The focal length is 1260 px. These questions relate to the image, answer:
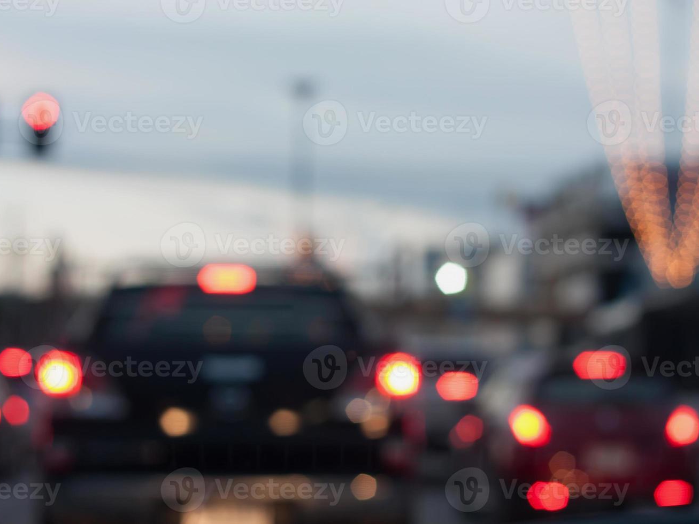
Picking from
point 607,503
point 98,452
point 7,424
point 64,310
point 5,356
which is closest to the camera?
point 98,452

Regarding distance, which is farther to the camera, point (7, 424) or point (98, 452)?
point (7, 424)

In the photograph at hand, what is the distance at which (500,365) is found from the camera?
18.2 metres

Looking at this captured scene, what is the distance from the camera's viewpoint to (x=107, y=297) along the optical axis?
6.68 meters

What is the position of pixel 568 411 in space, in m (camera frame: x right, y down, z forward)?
(1.77, 1.20, 10.15)

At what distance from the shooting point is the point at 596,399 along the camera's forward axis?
1018cm

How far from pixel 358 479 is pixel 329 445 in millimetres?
220

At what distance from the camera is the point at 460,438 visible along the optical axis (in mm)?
14152

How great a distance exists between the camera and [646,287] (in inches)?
1676

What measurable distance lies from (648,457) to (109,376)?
5183mm

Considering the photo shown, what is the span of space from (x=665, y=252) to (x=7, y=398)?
110 ft

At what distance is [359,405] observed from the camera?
247 inches

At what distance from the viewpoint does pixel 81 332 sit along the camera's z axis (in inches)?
257

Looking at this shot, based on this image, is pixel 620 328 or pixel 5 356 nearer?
pixel 5 356

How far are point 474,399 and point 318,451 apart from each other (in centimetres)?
996

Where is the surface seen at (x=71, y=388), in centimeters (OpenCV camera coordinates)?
(-137, 62, 624)

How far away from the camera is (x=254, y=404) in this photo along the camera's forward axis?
20.3 feet

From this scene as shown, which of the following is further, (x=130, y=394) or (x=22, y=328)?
(x=22, y=328)

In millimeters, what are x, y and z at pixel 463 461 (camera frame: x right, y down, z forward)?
(1199, 2093, 13207)

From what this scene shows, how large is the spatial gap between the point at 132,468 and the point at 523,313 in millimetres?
73811

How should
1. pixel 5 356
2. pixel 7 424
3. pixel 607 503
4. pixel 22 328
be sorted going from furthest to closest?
pixel 22 328
pixel 5 356
pixel 7 424
pixel 607 503

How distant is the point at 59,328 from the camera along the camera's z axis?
28.0 metres

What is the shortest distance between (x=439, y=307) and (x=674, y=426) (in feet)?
191
